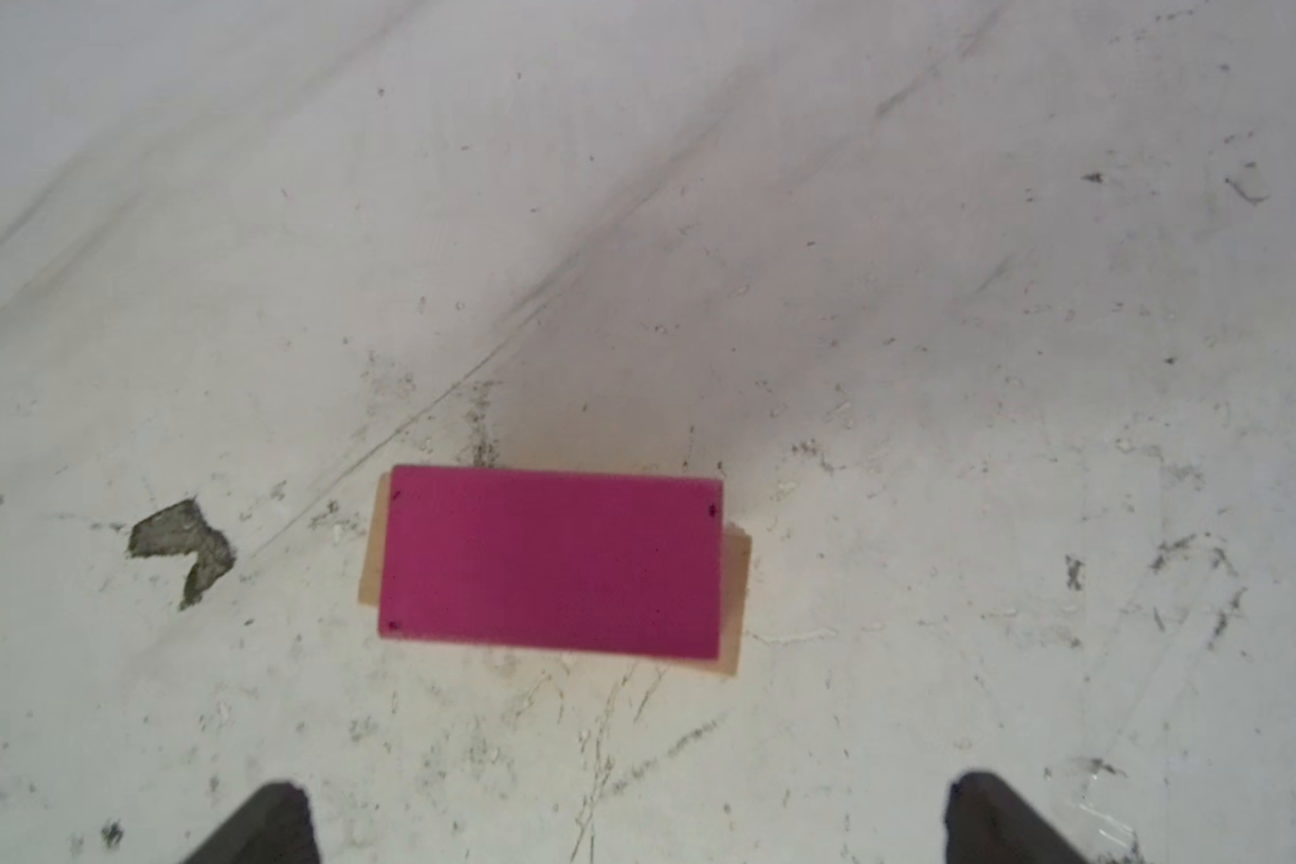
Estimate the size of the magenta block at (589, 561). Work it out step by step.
Real size ≈ 5.9 cm
Edge pixels: (385, 549), (721, 570)
Size in pixels = √((721 − 385)² + (570 − 549)²) = 337 px
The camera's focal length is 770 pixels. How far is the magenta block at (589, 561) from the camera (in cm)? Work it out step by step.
Depth = focal length × real size / size in pixels = 770 × 5.9 / 337 = 13.5 cm
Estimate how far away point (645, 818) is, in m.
0.194
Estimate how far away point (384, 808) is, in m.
0.202
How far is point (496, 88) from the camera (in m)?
0.229
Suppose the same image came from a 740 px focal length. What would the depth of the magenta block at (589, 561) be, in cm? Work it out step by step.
Depth = focal length × real size / size in pixels = 740 × 5.9 / 337 = 13.0 cm
